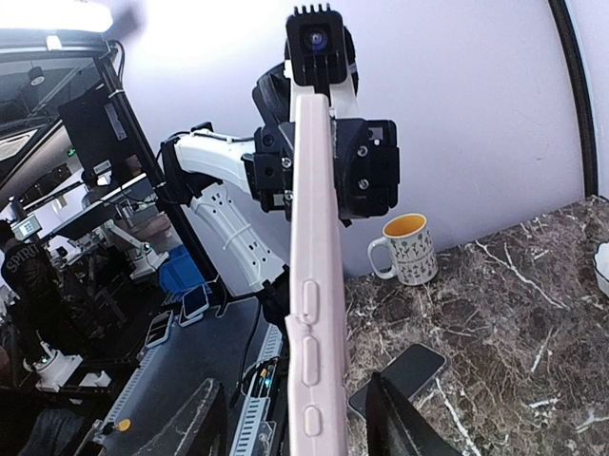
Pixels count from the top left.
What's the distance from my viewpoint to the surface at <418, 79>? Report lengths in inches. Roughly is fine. It's roughly 23 inches from the lens.
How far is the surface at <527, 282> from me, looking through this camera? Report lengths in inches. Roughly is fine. Roughly 18 inches from the viewpoint.
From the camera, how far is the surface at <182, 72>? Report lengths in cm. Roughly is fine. 63 centimeters, roughly.
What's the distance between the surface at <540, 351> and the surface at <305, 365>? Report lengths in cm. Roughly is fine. I get 46 centimeters.
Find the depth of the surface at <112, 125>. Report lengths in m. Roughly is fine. Roughly 0.78 meters from the viewpoint.
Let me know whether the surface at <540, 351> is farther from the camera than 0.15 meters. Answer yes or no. Yes.
